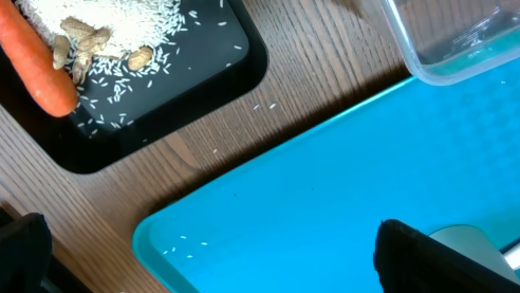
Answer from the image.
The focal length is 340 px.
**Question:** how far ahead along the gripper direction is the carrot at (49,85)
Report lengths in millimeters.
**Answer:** 167 millimeters

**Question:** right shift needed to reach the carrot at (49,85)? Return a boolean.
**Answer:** False

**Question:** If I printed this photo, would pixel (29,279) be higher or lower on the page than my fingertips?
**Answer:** Lower

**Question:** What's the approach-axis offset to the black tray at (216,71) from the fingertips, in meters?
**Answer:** 0.193 meters

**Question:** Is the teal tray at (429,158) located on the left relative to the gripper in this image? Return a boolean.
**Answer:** False

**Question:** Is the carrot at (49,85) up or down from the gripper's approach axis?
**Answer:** Down

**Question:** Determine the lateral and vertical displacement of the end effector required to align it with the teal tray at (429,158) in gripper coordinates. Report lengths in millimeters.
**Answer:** Right: 198 millimeters, then down: 104 millimeters

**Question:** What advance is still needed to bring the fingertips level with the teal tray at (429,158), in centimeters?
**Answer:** 19.0 centimeters

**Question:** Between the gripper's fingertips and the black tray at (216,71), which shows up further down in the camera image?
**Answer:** The gripper's fingertips

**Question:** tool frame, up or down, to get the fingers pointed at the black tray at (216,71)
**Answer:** Down

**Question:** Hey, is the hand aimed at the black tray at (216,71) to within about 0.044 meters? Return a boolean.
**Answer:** True

